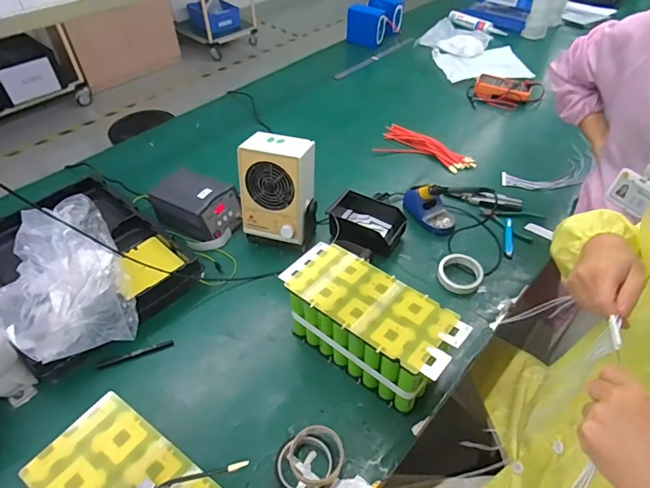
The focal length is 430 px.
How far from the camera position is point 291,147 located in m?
0.90

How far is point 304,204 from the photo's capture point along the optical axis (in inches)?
37.11

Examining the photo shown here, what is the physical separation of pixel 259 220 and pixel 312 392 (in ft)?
1.29

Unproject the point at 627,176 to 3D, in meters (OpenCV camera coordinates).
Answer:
(0.650, -0.146, 0.934)

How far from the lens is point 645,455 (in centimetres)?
37.2

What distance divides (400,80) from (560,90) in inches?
26.50

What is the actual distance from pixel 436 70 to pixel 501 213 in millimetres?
812

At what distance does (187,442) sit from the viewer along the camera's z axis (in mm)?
739

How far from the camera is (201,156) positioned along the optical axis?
1334 mm

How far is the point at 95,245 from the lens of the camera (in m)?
0.86

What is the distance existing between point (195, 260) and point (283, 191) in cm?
23.4

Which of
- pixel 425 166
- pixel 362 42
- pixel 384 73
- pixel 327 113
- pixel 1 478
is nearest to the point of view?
pixel 1 478

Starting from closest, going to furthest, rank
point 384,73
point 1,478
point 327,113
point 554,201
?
point 1,478 < point 554,201 < point 327,113 < point 384,73

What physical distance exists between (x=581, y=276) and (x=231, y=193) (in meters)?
0.76

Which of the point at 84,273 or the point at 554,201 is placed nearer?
the point at 84,273

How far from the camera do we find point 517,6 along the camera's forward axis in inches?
74.30

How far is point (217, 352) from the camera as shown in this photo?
2.779ft

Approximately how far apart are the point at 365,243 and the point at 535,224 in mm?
437

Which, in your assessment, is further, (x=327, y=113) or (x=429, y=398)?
(x=327, y=113)

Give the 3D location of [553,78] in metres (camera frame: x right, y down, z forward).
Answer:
(0.566, -0.410, 1.074)

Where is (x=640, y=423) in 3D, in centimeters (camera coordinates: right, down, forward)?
(27.4, 15.6, 37.7)

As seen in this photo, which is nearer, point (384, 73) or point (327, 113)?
point (327, 113)

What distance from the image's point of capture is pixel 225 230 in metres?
1.04
